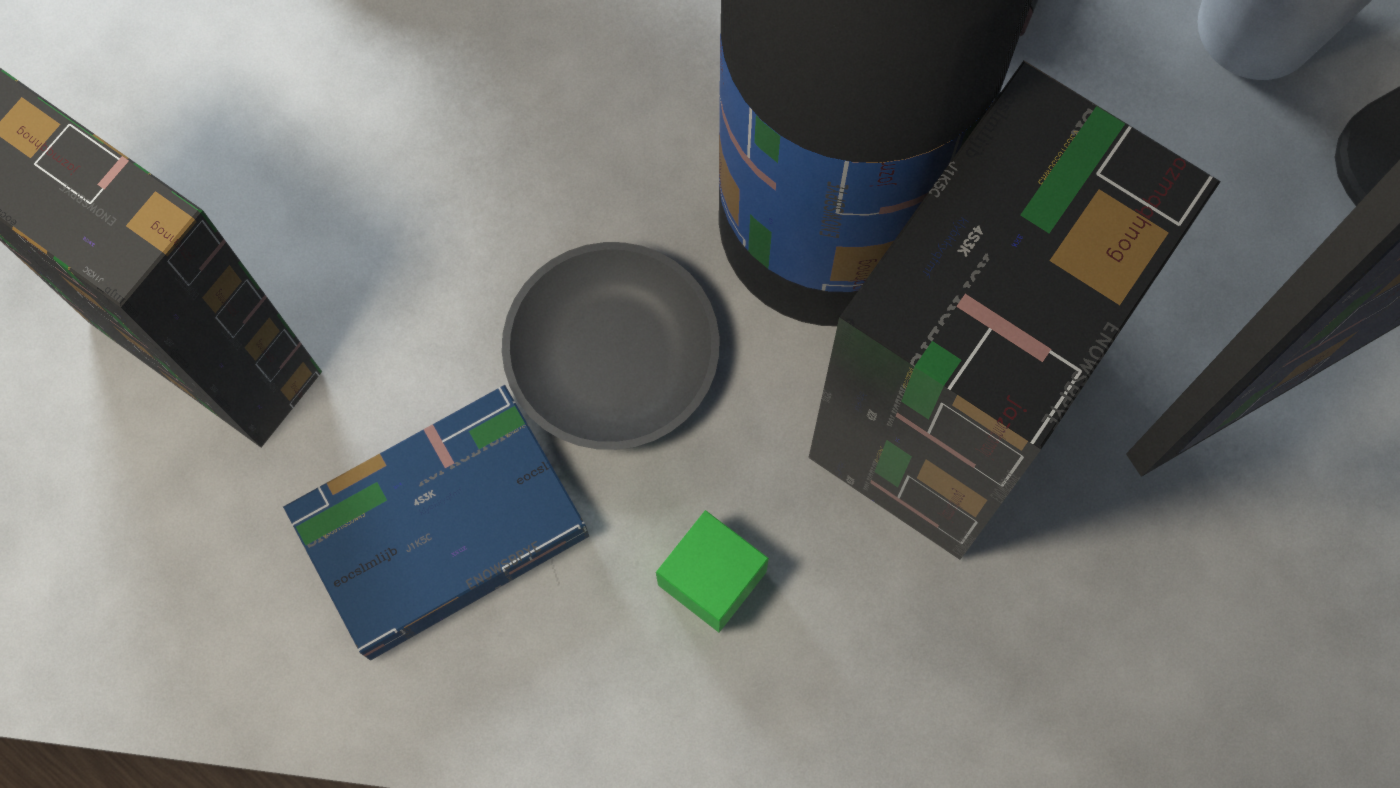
Input: If you measured straight from the box at pixel (x=435, y=522) to the cube at pixel (x=712, y=571) with a ruler, what would you get, in mm? Number only.
Output: 100
Input: Width across the cube at pixel (x=712, y=571), please. Answer in mm. Number only.
Output: 30
Input: From where this photo was taken, how far away is the box at pixel (x=435, y=522), in mm? Number only.
Output: 628
